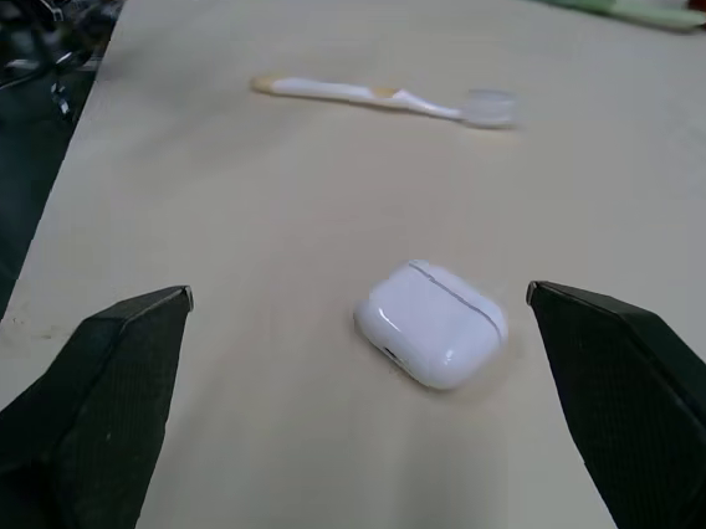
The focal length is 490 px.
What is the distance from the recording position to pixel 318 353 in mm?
195

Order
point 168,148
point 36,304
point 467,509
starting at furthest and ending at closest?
point 168,148 → point 36,304 → point 467,509

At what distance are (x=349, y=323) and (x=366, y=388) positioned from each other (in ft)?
0.102

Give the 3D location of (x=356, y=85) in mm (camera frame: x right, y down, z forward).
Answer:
(2, -121, 327)

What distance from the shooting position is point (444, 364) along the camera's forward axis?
6.53 inches

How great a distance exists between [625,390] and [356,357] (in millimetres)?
129

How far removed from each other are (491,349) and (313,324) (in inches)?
2.85

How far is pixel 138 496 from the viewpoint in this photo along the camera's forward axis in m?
0.074

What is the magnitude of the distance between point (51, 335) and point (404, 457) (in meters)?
0.150

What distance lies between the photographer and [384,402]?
17.9 cm

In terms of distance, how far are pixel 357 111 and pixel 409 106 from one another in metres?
0.035

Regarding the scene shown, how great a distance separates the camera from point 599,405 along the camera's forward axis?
78 mm

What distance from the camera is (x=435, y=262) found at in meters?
0.228

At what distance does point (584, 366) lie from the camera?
3.28 inches

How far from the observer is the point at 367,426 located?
0.173 meters

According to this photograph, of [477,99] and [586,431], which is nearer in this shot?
[586,431]

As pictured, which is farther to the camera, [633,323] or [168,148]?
[168,148]

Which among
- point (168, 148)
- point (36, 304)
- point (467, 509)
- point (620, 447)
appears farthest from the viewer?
point (168, 148)

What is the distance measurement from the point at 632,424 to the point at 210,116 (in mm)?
314

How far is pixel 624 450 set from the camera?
7.2 cm

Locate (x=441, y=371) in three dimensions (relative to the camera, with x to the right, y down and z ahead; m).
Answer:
(0.030, 0.036, 0.166)

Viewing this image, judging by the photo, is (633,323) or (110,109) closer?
(633,323)

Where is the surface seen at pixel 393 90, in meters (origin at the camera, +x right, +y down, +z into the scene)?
(0.026, -0.116, 0.324)
